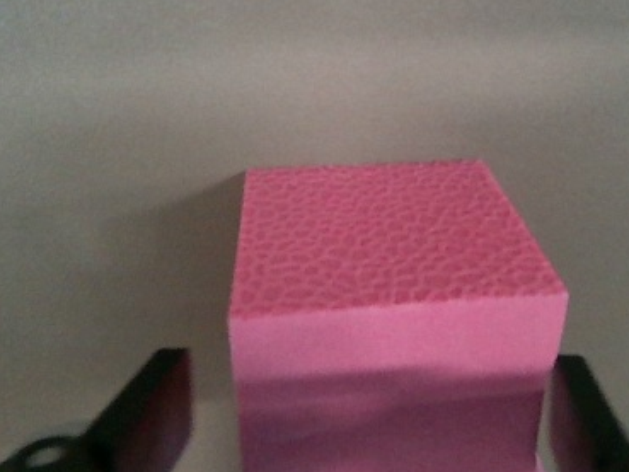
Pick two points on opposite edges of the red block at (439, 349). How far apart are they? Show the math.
Actual size ≈ 6.0 cm
Endpoints: (232, 358), (559, 345)
Size in the image = √((559 - 232)² + (358 - 345)²) = 327 px
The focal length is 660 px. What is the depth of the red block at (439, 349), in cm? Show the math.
Depth = focal length · actual size / size in the image = 660 · 6.0 / 327 = 12.1 cm
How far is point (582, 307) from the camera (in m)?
0.20
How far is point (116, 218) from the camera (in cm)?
15.9
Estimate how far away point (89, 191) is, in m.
0.15
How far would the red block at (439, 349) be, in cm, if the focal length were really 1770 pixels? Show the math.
Depth = focal length · actual size / size in the image = 1770 · 6.0 / 327 = 32.5 cm
